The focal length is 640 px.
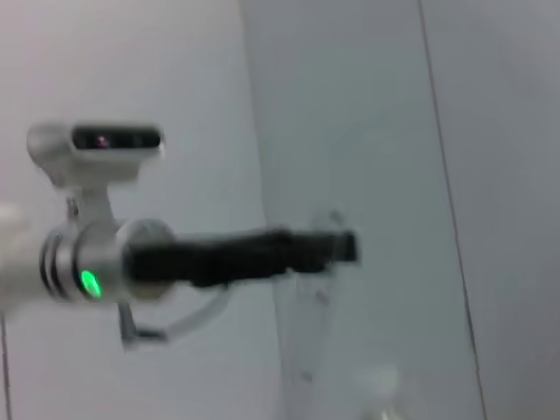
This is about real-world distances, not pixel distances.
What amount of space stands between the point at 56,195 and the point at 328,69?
15.98 inches

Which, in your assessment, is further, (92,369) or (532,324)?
(92,369)

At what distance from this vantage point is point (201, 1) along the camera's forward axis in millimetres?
1031

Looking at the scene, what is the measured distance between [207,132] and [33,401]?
450mm

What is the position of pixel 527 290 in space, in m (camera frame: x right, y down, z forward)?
(0.248, 0.081, 0.634)

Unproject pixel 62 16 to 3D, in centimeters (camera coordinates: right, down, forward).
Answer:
(-30.3, -27.0, 91.6)

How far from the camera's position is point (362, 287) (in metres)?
0.839

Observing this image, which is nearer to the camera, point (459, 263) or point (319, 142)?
point (459, 263)

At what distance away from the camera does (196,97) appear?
3.282ft

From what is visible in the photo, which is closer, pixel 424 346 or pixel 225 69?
pixel 424 346

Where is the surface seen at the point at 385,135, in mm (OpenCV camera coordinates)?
(132, -93, 795)

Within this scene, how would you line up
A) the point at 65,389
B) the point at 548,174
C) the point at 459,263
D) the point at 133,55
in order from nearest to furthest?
1. the point at 548,174
2. the point at 459,263
3. the point at 65,389
4. the point at 133,55

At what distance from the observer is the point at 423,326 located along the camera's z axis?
2.465ft

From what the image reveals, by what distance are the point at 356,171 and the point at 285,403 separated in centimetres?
39.6

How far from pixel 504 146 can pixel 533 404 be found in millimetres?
262

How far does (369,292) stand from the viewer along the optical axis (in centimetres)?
82.8

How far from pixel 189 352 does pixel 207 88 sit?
16.03 inches

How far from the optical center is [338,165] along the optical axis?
0.872 meters

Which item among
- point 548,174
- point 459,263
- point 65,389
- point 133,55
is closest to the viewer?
point 548,174

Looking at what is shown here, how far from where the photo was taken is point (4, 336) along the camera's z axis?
0.818 m

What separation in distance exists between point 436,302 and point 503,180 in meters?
0.166

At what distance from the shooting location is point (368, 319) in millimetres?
831

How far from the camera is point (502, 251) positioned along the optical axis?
65.8 cm
